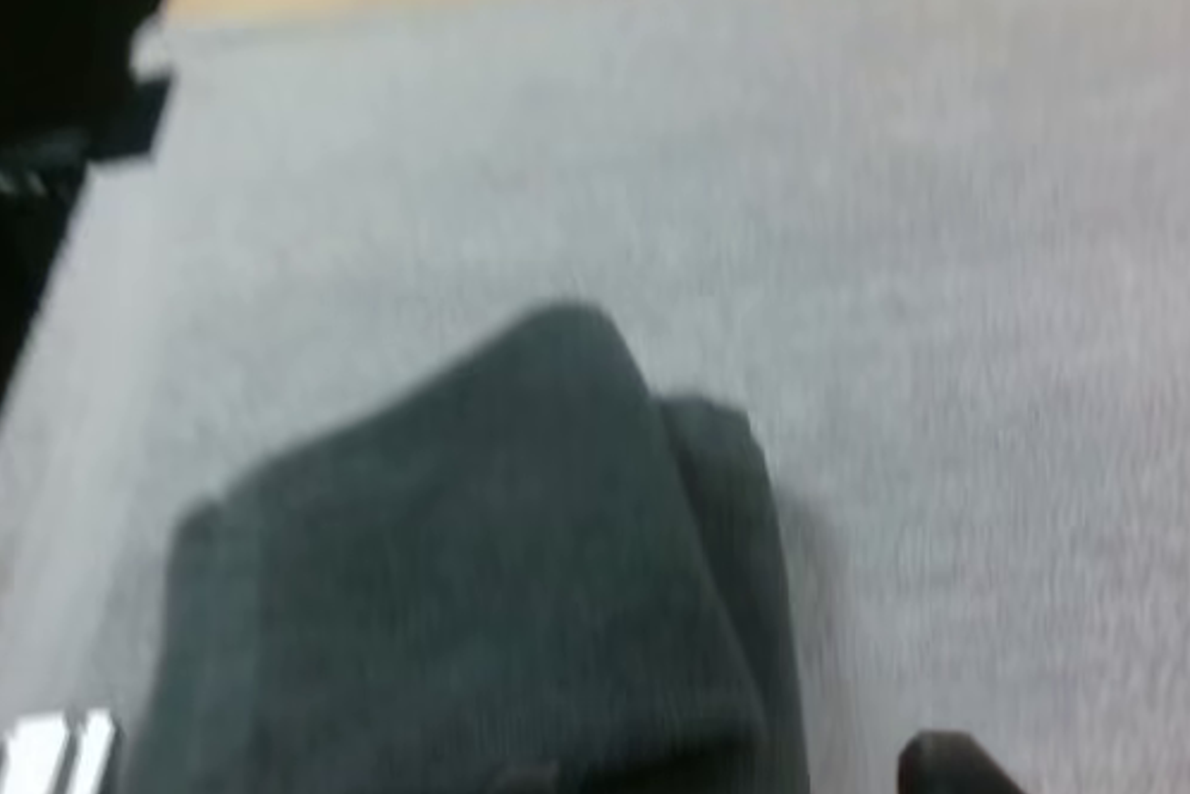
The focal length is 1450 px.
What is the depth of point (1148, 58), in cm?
56.6
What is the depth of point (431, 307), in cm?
50.2
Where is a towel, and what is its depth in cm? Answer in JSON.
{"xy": [522, 570], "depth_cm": 34.5}
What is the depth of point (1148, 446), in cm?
41.8
